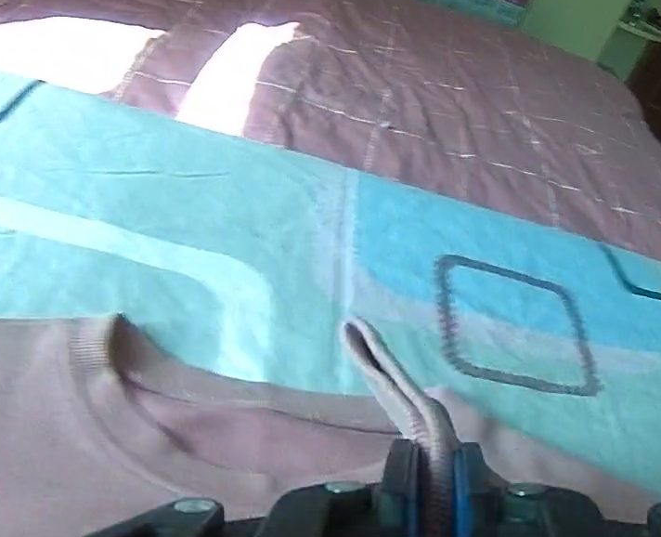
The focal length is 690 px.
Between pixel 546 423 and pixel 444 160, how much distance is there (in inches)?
29.10

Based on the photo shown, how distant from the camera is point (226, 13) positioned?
1438mm

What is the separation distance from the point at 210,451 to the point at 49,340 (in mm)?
95

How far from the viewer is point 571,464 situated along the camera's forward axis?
34.9cm

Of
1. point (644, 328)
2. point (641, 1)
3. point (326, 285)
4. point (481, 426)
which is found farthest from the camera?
point (641, 1)

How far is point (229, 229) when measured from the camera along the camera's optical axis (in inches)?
16.58

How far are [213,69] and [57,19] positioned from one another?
1.191 ft

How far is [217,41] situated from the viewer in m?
1.291

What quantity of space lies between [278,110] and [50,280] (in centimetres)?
71.4

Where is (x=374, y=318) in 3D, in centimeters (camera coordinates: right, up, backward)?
(2.5, -2.9, -39.9)

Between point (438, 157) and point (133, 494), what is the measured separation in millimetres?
877

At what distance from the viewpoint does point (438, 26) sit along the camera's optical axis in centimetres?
167.3

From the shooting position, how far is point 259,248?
41.6 centimetres

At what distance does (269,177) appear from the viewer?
47.6cm

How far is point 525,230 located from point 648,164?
0.962 meters

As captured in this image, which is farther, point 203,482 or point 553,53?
point 553,53

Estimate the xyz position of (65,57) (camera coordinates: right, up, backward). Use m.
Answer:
(-0.459, 0.356, -1.083)

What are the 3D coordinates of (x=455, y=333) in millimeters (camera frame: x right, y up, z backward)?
(75, -39, -410)

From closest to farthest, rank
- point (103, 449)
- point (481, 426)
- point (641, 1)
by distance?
point (103, 449) < point (481, 426) < point (641, 1)

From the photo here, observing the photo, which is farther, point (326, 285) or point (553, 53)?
point (553, 53)

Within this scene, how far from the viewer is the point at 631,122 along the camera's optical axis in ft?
5.149

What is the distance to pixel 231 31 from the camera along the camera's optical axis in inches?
52.79
